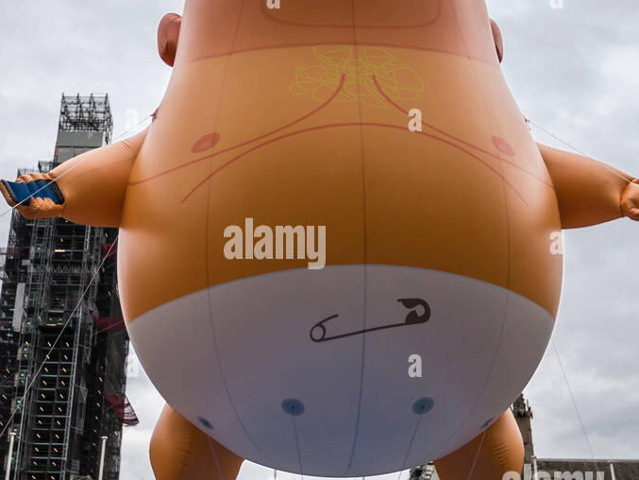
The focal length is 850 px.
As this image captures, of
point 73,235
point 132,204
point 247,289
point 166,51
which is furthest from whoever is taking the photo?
point 73,235

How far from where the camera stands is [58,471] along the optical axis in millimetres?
61242

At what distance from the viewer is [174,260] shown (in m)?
6.70

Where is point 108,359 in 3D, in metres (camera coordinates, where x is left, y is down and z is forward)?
(17.69, 9.98, 70.28)

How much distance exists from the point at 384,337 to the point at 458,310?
0.60m

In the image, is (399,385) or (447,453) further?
(447,453)

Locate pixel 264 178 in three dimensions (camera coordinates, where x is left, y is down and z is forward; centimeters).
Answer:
(41, -46, 641)

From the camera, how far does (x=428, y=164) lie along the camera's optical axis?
21.3ft

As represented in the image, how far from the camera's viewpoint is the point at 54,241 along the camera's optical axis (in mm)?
69796

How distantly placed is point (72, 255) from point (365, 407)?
65.9 metres

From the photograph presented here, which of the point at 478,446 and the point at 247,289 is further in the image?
the point at 478,446

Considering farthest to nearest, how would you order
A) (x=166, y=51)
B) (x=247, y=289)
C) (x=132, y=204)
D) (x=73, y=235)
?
(x=73, y=235)
(x=166, y=51)
(x=132, y=204)
(x=247, y=289)

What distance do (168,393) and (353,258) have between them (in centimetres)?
218

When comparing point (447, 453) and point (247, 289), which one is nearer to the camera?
point (247, 289)

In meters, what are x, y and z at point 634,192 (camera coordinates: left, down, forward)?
(-2.79, -0.41, 7.77)

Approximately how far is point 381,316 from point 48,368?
6244 cm

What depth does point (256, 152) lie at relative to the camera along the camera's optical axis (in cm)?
652

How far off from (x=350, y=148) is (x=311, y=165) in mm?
324

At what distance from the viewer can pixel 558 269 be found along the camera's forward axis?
24.2ft

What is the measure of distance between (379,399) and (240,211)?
1.79 meters

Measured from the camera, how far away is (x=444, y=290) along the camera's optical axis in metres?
6.33

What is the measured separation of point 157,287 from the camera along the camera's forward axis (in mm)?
6828

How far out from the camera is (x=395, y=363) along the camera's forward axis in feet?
21.0
